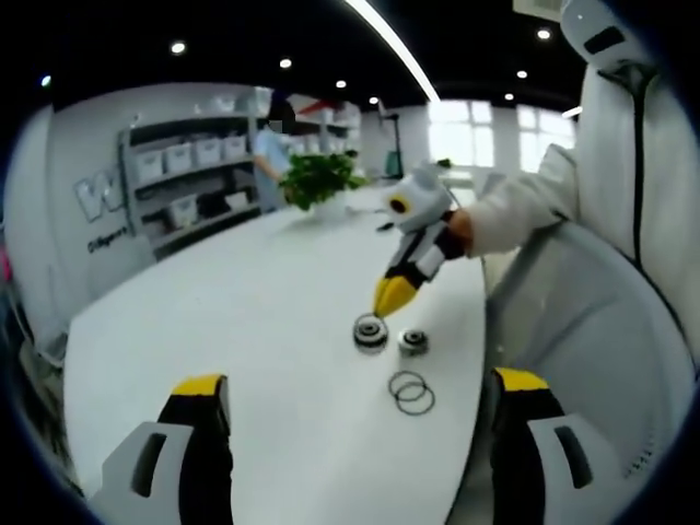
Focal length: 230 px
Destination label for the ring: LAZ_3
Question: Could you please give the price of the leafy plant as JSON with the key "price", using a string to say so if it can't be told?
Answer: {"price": "cannot tell from the photo"}

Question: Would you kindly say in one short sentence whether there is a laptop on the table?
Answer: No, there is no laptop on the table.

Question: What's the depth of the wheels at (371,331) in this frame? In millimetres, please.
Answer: 313

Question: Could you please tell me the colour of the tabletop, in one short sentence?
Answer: The tabletop is white.

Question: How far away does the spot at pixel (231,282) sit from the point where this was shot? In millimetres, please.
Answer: 532

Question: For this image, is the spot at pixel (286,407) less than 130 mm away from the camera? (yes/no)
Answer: No

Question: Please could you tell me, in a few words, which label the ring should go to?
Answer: Label LAZ_3.

